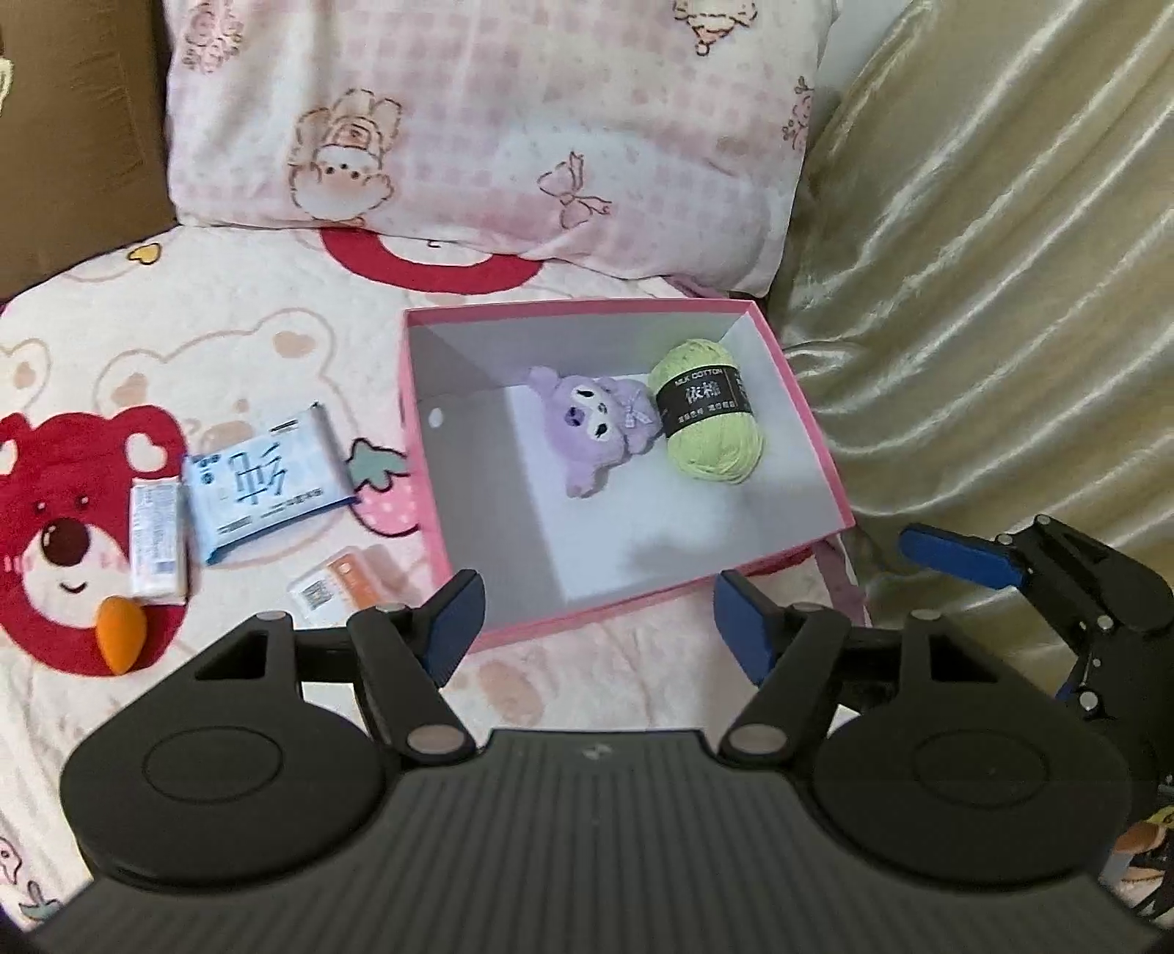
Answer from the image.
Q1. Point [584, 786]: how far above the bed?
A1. about 31.7 cm

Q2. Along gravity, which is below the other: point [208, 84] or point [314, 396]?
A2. point [314, 396]

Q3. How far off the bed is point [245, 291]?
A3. about 0.0 cm

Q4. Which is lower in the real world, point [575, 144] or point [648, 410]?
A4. point [648, 410]

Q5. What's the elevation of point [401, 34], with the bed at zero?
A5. about 19.0 cm

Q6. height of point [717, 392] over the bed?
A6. about 7.0 cm

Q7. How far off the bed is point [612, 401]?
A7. about 3.2 cm

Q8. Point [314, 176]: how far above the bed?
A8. about 6.6 cm

